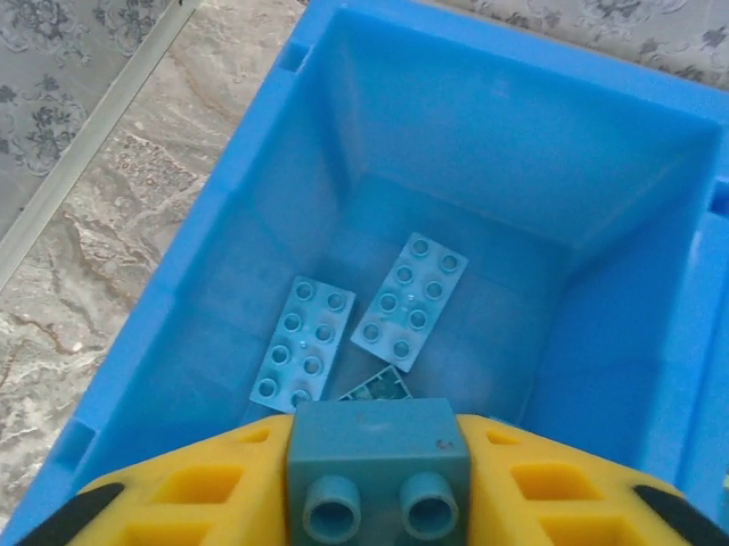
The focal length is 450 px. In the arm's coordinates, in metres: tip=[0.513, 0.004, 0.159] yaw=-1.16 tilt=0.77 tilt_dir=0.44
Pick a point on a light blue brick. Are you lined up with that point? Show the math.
Light blue brick: at (378, 456)
Where the gripper would land if lowered vertically: (376, 441)
Error right in the picture ~ 0.001 m
Error up in the picture ~ -0.002 m
Picture right, in the arm's axes = (cos(yaw), sin(yaw)) = (cos(-1.16), sin(-1.16)) = (0.399, -0.917)
Picture up, in the arm's axes = (-sin(yaw), cos(yaw)) = (0.917, 0.399)
Move = error right * picture right + error up * picture up = 0.001 * (0.399, -0.917) + (-0.002) * (0.917, 0.399) = (-0.001, -0.002) m
Goal = tip + move = (0.513, 0.004) + (-0.001, -0.002) = (0.512, 0.002) m
Length of the move = sqrt((-0.001)**2 + (-0.002)**2) = 0.002 m
Lined up (within 0.02 m)? 0.002 < 0.02, so yes
